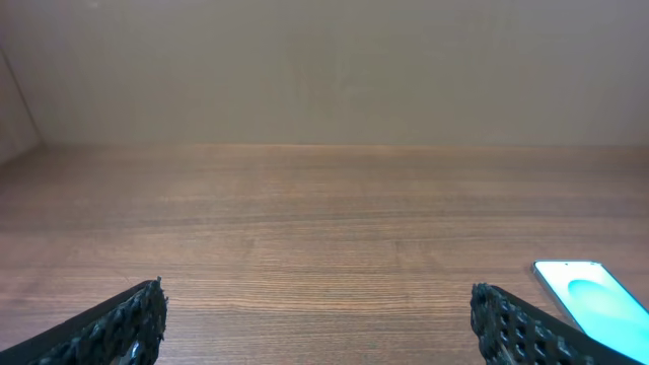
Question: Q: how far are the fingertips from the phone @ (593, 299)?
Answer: My estimate: 13.1 inches.

